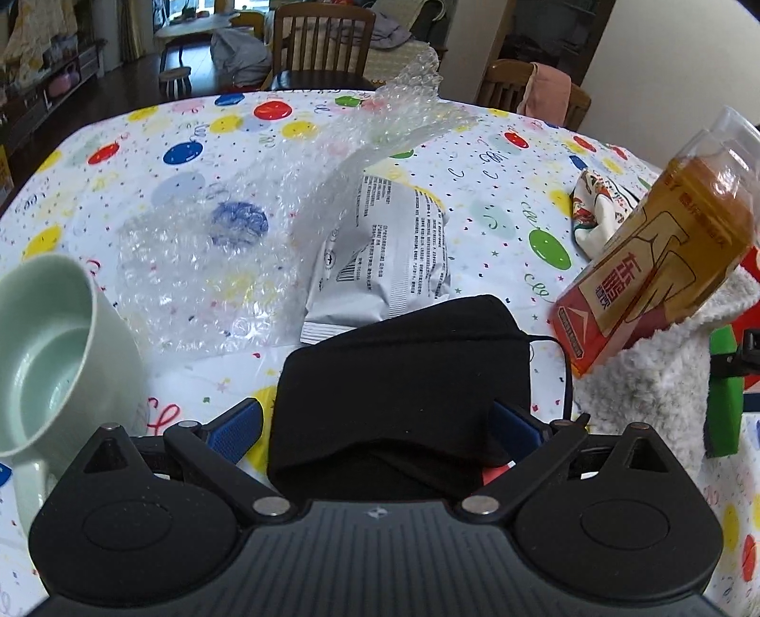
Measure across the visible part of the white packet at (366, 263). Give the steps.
Physical span ≈ 7.4 cm
Endpoints: (318, 254), (450, 279)
Span in the image = √((450 − 318)² + (279 − 254)²) = 134 px
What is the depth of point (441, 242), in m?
0.189
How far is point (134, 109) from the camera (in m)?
1.774
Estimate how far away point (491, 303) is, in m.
0.173
